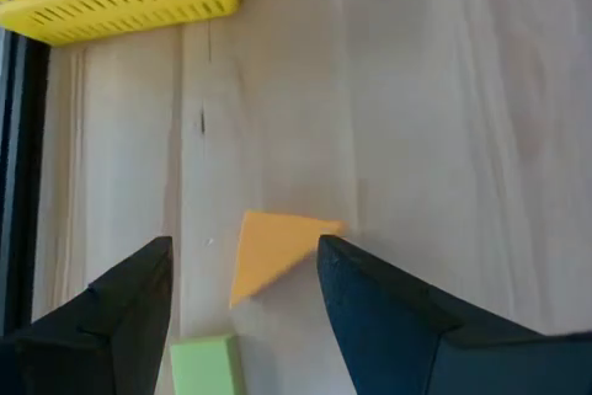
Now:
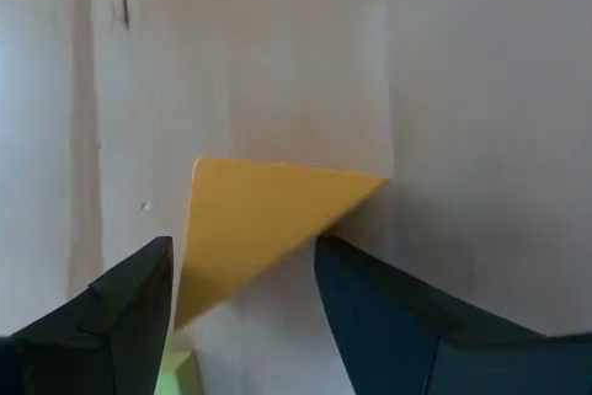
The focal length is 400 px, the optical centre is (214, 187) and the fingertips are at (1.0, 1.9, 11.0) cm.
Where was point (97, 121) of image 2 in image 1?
[182, 191]
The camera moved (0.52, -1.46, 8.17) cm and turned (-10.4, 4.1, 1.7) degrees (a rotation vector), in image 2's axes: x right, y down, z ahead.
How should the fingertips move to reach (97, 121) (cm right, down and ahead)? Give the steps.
In image 1: (182, 191)
Lens distortion: small
Without the rotation = (182, 191) rotated by (10.4, -4.1, -1.7) degrees = (151, 119)
Parallax in x = 151 - 97 = 54 px
Pixels from centre = 151 - 214 = -63 px
Depth = (focal length * move right - pixels from centre * move ahead) / parallax = (400 * 0.52 - (-63) * 8.17) / 54 = (208 - (-514.71)) / 54 = 722.71 / 54 = 13.4 cm
Right of the camera = (x - centre x) * depth / focal length = (97 - 214) * 13.4 / 400 = -3.9 cm
Down from the camera = (y - centre y) * depth / focal length = (121 - 187) * 13.4 / 400 = -2.2 cm
Offset = (right, down, depth) - fingertips = (-3.9, -2.2, 13.4) - (1.0, 1.9, 11.0) = (-4.9, -4.1, 2.4) cm
Would closing now pinch that exact spot? no
